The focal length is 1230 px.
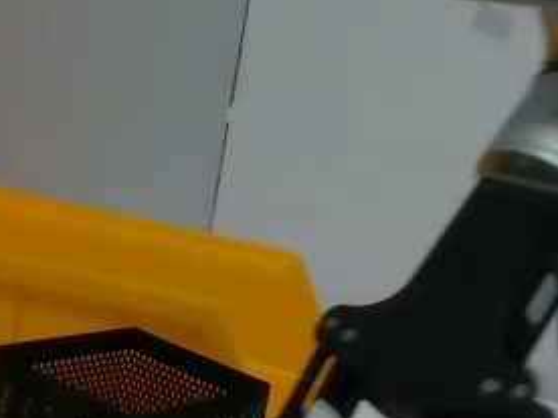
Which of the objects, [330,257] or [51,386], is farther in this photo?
[330,257]

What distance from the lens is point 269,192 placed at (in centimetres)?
98.8

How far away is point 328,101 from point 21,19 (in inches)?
12.34

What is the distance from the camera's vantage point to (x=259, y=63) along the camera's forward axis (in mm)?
979

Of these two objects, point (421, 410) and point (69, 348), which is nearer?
point (421, 410)

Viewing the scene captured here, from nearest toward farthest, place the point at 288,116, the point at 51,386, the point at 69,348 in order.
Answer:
the point at 51,386, the point at 69,348, the point at 288,116

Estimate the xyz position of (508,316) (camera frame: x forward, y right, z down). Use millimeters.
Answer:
(413, 76, 36)

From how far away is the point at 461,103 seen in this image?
0.927 meters

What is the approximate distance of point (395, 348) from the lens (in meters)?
0.419

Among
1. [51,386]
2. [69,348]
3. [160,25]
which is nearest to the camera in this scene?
[51,386]

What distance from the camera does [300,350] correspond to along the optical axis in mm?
629

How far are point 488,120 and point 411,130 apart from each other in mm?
60

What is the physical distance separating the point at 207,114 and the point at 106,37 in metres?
0.172

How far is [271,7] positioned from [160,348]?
54.2 centimetres

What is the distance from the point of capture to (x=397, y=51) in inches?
36.99

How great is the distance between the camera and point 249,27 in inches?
38.52

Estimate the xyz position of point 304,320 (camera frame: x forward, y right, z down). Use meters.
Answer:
(0.626, 0.013, 0.056)

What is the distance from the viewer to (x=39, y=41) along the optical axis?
736 millimetres

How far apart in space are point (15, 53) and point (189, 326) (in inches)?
11.08

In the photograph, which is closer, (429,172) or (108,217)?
(108,217)

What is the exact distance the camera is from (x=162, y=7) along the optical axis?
860 mm

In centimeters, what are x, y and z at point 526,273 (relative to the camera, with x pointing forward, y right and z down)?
(42.2, 8.5, 2.2)

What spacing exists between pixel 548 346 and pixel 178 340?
485 millimetres
